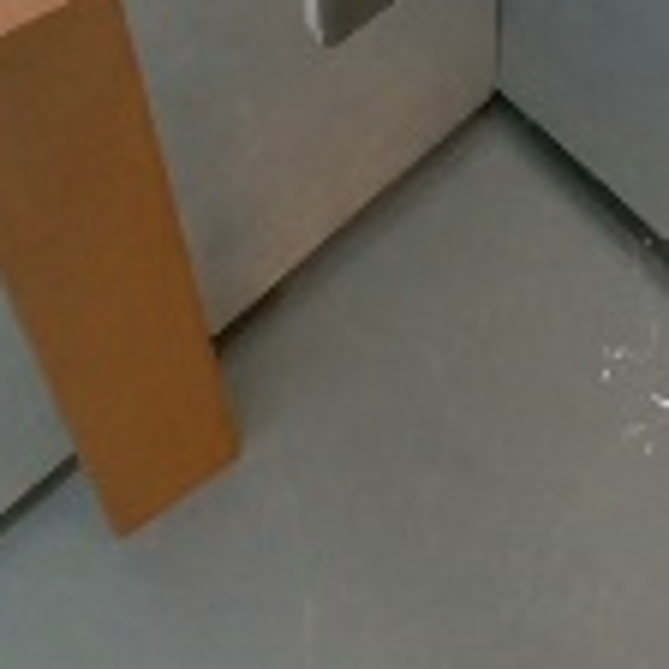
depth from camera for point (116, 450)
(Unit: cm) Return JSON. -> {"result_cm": 30.8}
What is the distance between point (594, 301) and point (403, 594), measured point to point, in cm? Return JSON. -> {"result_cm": 11.8}
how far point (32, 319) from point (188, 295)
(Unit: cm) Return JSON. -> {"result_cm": 4.5}
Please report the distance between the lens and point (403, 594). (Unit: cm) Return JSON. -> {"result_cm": 30.8}
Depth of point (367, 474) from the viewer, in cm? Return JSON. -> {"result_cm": 33.2}
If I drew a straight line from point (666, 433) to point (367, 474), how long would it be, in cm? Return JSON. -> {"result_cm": 10.8}
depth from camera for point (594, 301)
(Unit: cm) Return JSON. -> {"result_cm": 35.6}
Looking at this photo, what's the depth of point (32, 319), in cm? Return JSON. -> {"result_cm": 26.4}
